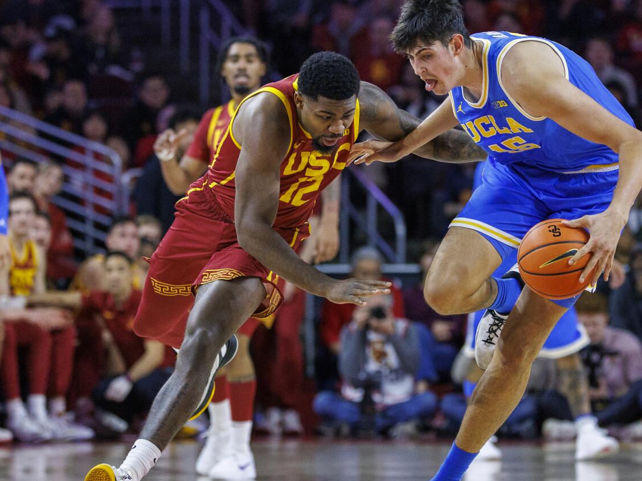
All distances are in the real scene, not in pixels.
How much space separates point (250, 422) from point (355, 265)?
6299 mm

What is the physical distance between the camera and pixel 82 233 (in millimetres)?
25190

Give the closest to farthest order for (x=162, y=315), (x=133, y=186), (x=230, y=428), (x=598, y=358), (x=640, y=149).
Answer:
(x=640, y=149)
(x=162, y=315)
(x=230, y=428)
(x=598, y=358)
(x=133, y=186)

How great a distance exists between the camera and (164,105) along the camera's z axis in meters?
26.7

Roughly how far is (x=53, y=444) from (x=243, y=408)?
5.68 m

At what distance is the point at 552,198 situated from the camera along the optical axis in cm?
964

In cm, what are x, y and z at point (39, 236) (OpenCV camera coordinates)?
(-204, -3, 2116)

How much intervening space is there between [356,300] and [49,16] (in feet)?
68.2

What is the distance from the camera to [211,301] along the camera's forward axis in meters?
9.53

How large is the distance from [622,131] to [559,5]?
2010 cm

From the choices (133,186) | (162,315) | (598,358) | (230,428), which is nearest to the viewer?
(162,315)

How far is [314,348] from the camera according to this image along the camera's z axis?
890 inches

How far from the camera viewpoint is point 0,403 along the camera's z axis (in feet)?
69.8

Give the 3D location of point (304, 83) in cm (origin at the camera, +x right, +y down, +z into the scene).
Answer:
(-5, -49, 919)

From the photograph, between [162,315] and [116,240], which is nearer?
[162,315]

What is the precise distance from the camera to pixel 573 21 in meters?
27.4

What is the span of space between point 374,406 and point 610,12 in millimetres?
8339

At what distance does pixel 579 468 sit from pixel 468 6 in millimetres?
13025

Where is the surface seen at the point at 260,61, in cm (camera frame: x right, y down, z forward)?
(-29, -86, 1402)

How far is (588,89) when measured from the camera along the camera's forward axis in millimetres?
9066

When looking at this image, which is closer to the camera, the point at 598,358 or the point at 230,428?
the point at 230,428

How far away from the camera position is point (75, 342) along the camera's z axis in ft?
69.3

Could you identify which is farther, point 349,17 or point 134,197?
point 349,17
